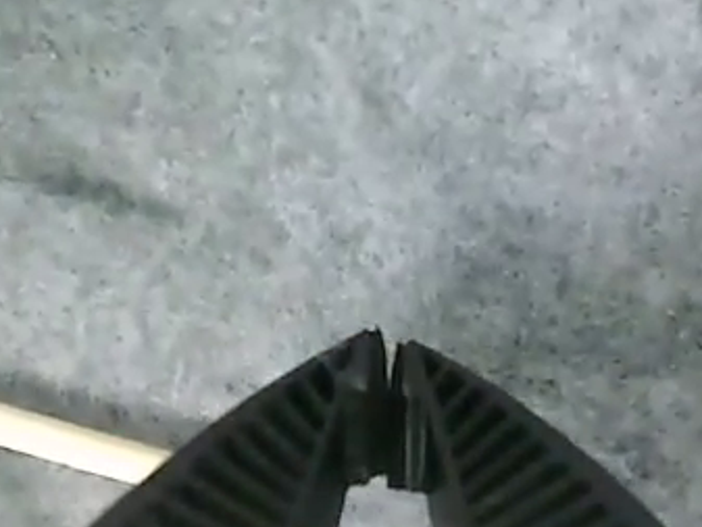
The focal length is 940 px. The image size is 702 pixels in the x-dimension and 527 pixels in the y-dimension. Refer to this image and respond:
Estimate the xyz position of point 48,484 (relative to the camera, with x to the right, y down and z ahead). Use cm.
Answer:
(-4.5, 3.3, 14.9)

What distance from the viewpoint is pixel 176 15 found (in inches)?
5.66

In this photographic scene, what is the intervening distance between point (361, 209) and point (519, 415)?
46mm

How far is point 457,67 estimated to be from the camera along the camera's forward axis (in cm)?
14.0

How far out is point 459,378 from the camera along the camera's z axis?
0.386 feet

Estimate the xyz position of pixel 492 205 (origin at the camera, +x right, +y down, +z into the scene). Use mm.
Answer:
(21, -9, 140)

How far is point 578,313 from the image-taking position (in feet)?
0.457

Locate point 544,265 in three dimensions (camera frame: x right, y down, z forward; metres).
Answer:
(0.029, 0.000, 0.140)

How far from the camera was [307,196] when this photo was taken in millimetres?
143

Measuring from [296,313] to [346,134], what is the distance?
28 mm

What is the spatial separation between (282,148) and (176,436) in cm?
4.6

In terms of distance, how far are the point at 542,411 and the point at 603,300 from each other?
19mm

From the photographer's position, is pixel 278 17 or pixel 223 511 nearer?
pixel 223 511

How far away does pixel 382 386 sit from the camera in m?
0.121

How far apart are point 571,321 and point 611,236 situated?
0.56 inches

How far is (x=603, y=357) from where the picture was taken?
0.456ft

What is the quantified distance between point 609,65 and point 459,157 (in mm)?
27

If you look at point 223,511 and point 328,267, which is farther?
point 328,267

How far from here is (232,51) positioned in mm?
143

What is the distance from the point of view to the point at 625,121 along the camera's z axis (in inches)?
5.41
